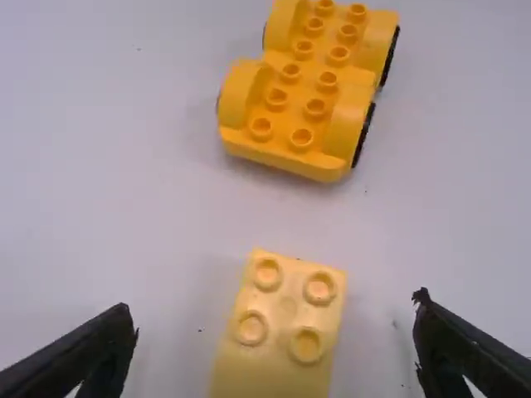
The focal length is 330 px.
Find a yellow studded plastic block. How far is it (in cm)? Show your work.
Location: (275, 354)
Endpoints: (228, 322), (336, 341)
Apparent size = √((336 − 228)² + (341 − 322)²) = 110 px
Real size ≈ 2.9 cm
Distance from the camera = focal length × real size ÷ apparent size = 330 × 2.9 ÷ 110 = 8.7 cm
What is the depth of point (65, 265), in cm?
12.7
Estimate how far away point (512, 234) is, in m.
0.122
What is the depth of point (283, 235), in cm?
12.8
